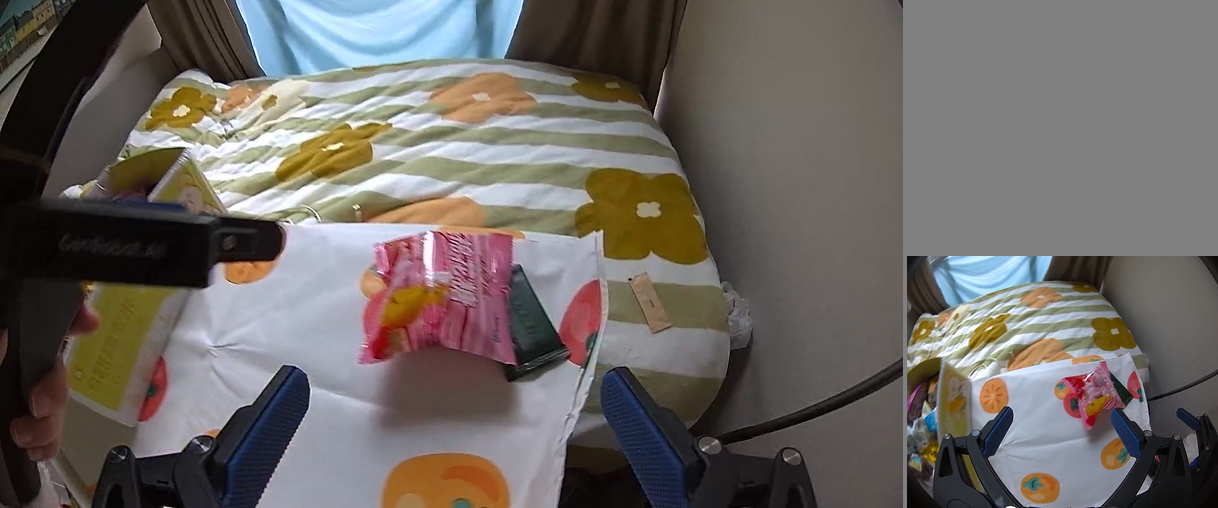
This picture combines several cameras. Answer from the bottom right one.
| camera range to the white fruit-print cloth at (1043, 430) | 231 mm |
| sensor-to-surface at (988, 336) distance | 543 mm |
| the surface at (1027, 466) range from camera | 189 mm |
| depth at the pink snack bag at (1095, 396) | 208 mm |
| the surface at (1158, 424) or the dark green packet at (1122, 390) in front | the dark green packet at (1122, 390) |
| straight-line distance the pink snack bag at (1095, 396) to the white fruit-print cloth at (1043, 430) | 129 mm |
